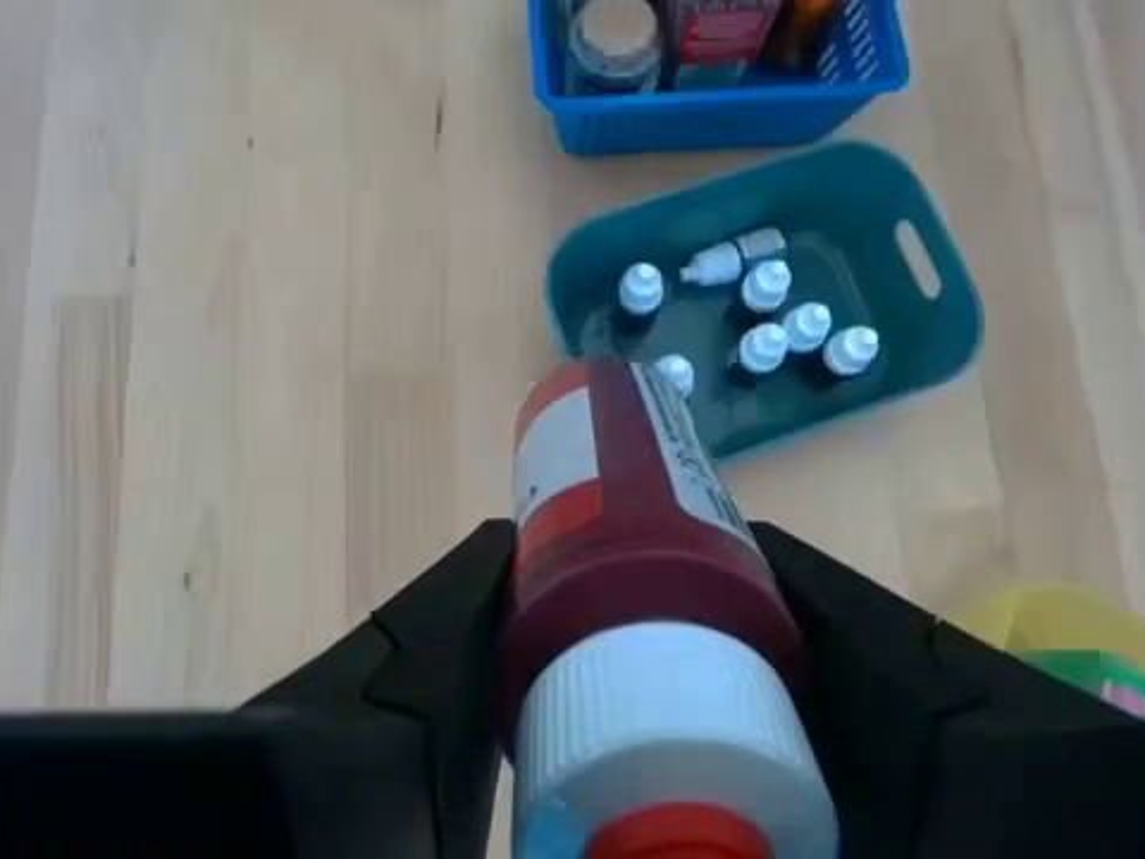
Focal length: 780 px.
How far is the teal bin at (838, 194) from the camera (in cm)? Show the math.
Physical size ≈ 11.0 cm
Opposite edges: (721, 177), (805, 429)
Size in the image = √((805 − 721)² + (429 − 177)²) = 266 px
Depth = focal length × physical size / size in the image = 780 × 11.0 / 266 = 32.3 cm
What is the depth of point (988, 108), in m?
0.379
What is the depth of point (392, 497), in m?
0.327
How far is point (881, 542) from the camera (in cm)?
33.0
